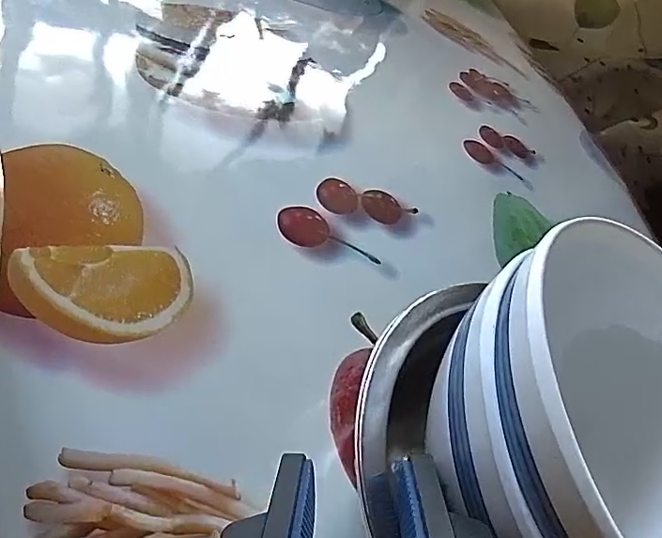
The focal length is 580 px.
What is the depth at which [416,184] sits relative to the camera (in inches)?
10.08

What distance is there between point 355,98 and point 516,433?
214 millimetres

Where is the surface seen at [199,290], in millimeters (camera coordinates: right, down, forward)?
(-40, 6, 171)

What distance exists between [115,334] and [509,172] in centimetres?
23.4

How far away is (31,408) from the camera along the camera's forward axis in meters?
0.127

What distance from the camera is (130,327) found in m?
0.153

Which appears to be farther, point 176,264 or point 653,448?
point 176,264

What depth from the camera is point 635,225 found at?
36.2 cm

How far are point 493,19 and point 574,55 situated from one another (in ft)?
0.550

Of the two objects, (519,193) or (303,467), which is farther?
(519,193)

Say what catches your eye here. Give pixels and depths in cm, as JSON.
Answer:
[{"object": "shallow steel dish", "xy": [391, 373], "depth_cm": 13.8}, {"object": "glossy fruit-print worktop", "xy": [206, 91], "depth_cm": 22.3}]

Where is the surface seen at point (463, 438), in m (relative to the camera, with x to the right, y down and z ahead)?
(0.025, 0.031, 0.102)

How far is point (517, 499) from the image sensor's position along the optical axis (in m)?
0.087

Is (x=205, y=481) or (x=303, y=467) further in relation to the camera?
(x=205, y=481)

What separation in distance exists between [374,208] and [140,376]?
0.121 metres

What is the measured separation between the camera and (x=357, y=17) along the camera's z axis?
328mm

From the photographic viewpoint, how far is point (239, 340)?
0.552 feet

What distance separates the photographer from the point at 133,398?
14.2 centimetres
